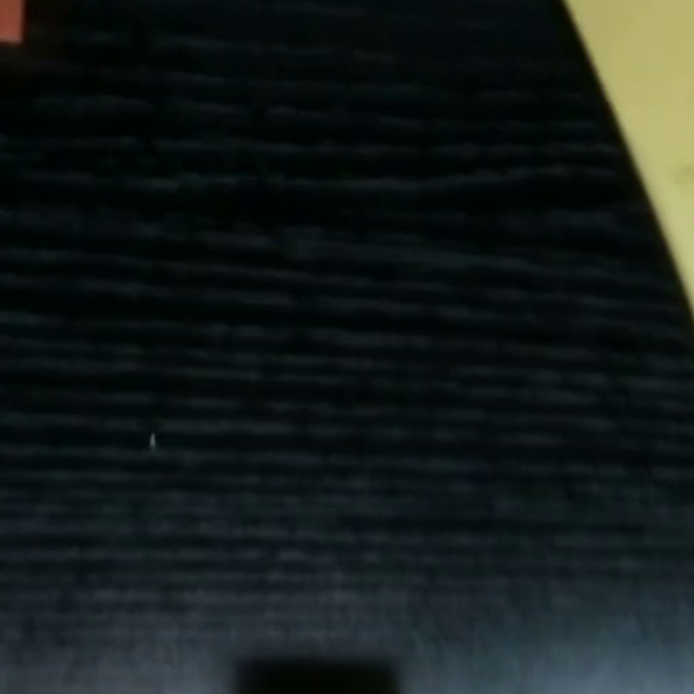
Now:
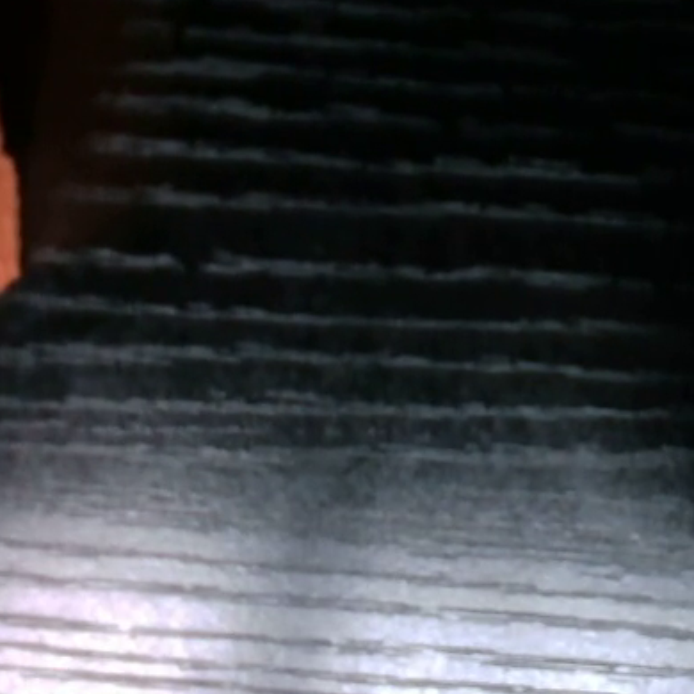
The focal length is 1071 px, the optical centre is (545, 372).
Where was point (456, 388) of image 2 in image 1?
[344, 185]
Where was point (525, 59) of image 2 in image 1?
out of view
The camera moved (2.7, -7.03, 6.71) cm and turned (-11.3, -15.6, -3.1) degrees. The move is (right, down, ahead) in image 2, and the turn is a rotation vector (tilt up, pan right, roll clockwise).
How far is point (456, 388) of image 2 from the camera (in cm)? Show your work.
In image 1: (344, 185)
Lens distortion: small
Without the rotation = (344, 185) rotated by (11.3, 15.6, 3.1) degrees = (653, -44)
Parallax in y = -44 − 388 = -432 px
Pixels from centre = -44 − 372 = -416 px
Depth = (focal length × move down − pixels from centre × move ahead) / parallax = (1071 × (-7.03) − (-416) × 6.71) / (-432) = (-7529.13 − (-2791.36)) / (-432) = -4737.77 / (-432) = 11.0 cm
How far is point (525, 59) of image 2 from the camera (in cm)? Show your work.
In image 1: out of view, so can't triangulate
Depth by eye ≈ 9.8 cm
